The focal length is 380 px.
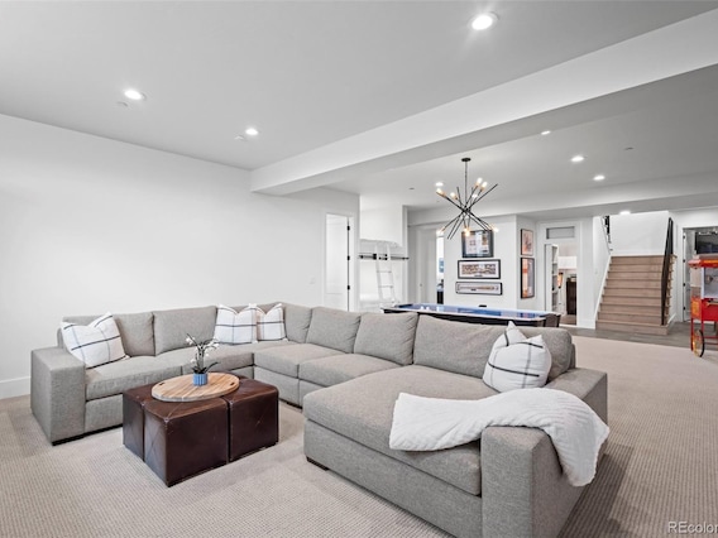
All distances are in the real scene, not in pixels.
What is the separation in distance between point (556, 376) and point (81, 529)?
9.15 feet

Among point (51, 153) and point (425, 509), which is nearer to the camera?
point (425, 509)

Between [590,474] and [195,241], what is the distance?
4.84m

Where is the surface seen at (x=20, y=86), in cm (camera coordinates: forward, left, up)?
(310, 284, 153)

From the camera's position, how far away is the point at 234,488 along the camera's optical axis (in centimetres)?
221

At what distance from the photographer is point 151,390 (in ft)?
8.69

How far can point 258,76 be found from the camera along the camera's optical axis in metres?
3.02

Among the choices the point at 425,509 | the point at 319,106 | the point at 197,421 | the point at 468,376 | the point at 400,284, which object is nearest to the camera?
the point at 425,509

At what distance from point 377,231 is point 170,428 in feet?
24.9

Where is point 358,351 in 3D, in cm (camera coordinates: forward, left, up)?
(367, 1, -80)

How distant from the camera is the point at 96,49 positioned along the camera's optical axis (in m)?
2.59

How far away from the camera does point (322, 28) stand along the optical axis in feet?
7.96

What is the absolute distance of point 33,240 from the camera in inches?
150

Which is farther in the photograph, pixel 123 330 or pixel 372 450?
pixel 123 330

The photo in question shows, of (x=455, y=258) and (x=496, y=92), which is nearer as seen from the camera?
(x=496, y=92)

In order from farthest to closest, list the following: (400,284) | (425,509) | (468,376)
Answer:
(400,284), (468,376), (425,509)

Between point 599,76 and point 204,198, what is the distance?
458 cm

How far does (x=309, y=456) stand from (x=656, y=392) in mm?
3745

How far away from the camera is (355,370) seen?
3.08 metres

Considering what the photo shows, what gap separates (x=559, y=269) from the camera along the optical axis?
450 inches

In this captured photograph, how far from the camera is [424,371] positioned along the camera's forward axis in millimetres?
2939

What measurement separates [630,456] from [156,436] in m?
3.09

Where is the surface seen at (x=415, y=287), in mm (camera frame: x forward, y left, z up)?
(10023, -1456, -480)
